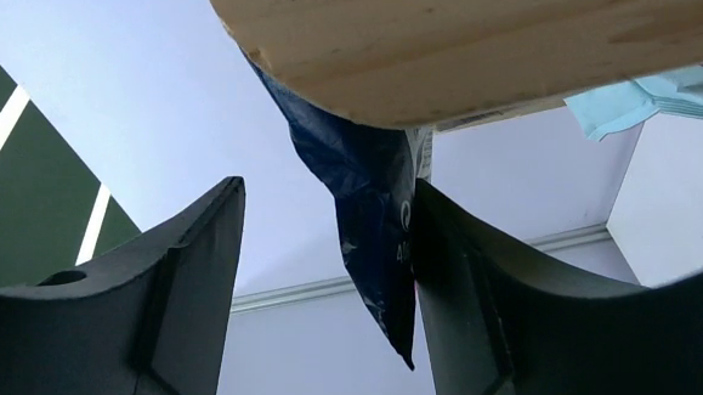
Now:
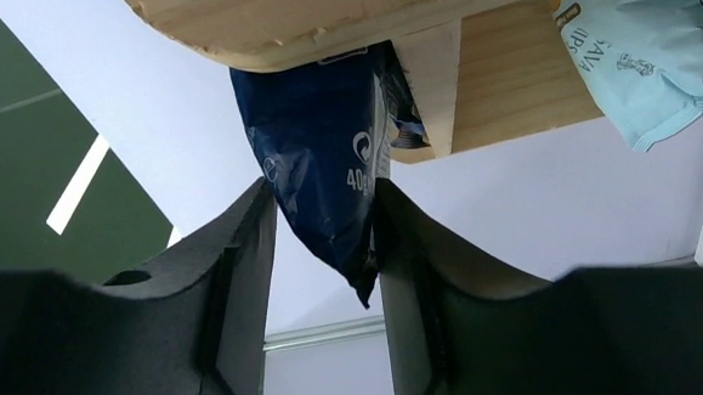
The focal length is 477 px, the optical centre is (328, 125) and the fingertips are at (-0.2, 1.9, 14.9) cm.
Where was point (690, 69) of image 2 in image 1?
[669, 77]
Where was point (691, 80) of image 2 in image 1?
[665, 86]
